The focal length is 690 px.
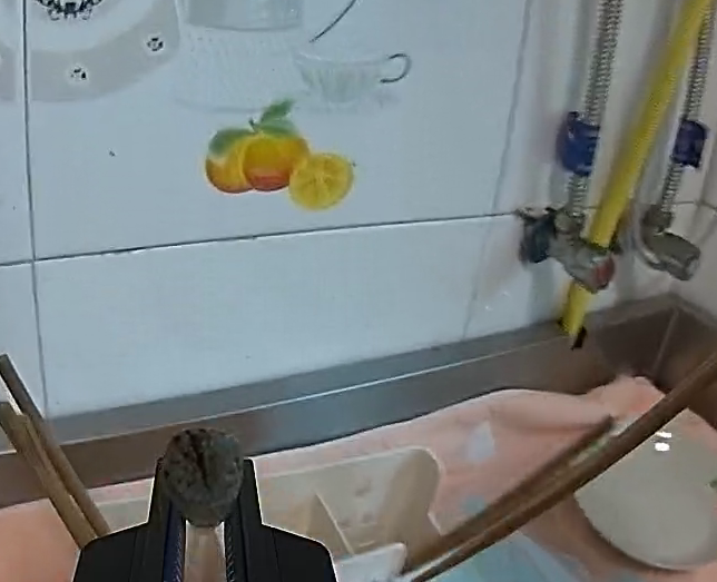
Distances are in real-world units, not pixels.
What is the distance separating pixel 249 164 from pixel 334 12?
0.334 feet

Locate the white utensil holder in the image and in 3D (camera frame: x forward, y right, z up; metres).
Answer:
(379, 512), at (0.397, 0.016, -0.131)

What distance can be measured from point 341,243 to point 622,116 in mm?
285

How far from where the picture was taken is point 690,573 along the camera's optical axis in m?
0.50

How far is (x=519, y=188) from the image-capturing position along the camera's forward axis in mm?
518

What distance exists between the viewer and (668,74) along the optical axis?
1.562ft

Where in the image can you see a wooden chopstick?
(200,479)

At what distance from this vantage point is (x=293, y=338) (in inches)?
18.35

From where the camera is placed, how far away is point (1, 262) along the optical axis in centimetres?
33.2

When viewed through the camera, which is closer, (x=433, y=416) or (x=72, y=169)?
(x=72, y=169)

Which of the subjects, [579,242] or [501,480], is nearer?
[579,242]

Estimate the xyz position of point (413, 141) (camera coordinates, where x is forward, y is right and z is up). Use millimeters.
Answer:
(444, 38, 97)

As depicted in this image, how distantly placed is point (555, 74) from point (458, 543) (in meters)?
0.34

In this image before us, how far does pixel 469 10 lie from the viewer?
0.42 meters

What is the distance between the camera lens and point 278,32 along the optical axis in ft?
1.18

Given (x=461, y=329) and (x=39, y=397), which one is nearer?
(x=39, y=397)

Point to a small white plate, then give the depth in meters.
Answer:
(663, 506), 0.566 meters

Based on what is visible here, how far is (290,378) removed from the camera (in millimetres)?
474

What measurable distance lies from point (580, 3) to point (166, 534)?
0.49m

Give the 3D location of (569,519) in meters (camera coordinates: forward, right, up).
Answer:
(0.550, 0.188, -0.190)
